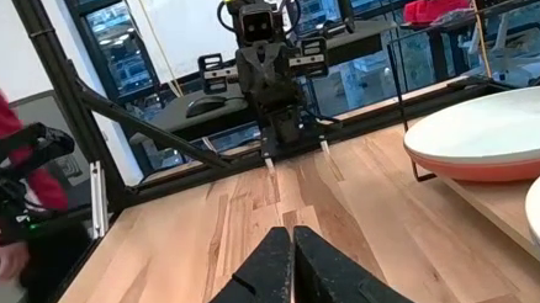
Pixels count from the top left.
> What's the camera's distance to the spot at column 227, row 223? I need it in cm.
Approximately 57.6 cm.
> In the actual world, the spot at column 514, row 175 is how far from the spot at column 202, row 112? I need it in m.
Approximately 0.897 m.
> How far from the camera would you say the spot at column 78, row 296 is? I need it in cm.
Approximately 50.8 cm.
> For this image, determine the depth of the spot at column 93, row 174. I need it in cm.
Approximately 76.5 cm.
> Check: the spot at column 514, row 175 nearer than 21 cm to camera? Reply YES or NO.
NO.
